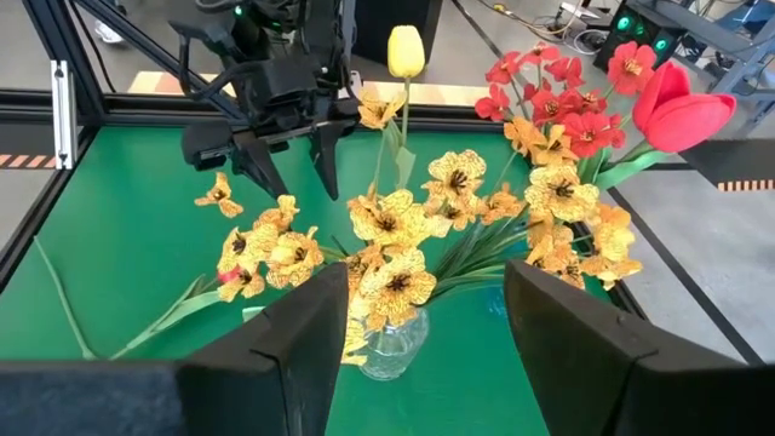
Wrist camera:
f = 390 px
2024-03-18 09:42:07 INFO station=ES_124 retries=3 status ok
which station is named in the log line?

the station is ES_124.

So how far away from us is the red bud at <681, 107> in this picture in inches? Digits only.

9.4

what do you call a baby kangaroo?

a joey

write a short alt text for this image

robot grippers around a glass vase of yellow and red flowers on a green table.

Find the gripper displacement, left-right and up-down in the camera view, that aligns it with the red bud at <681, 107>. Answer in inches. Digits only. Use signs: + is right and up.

[6.7, 1.3]

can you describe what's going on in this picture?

a glass vase of artificial-looking flowers stands on a green work surface, with more flowers lying to the left. dark gripper fingers reach in from the bottom, and a black robot arm with its own gripper is visible at the top. the background looks like a lab or workshop floor with cables and equipment.

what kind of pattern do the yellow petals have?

they're covered in fine darker speckles or veins, with dark centers.

